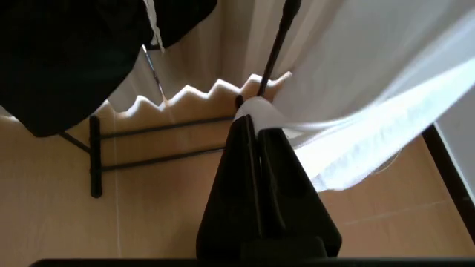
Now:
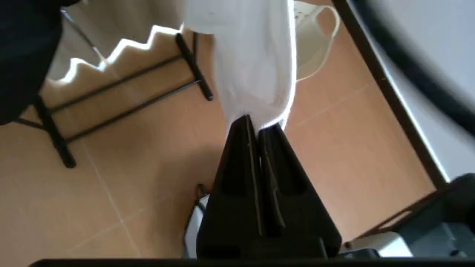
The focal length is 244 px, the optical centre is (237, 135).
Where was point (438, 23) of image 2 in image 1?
out of view
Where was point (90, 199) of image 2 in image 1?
[100, 237]
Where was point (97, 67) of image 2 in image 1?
[157, 106]
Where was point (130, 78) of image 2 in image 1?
[183, 126]
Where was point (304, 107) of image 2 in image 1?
[357, 205]
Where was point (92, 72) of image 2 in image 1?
[151, 110]
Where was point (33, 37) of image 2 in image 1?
[104, 67]
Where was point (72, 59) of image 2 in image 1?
[138, 96]
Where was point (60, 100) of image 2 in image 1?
[114, 129]
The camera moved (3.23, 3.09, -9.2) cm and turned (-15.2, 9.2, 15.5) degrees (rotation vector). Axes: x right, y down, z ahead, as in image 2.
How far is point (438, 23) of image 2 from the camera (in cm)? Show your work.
In image 1: out of view, so can't triangulate
Depth by eye ≈ 109.0 cm
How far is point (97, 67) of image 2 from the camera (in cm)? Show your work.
In image 1: (157, 106)
Lens distortion: small
Without the rotation = (157, 106) rotated by (15.2, -9.2, -15.5) degrees = (89, 65)
Disparity in x = 89 - 97 = -8 px, too small to triangulate
Depth by eye ≈ 122.1 cm
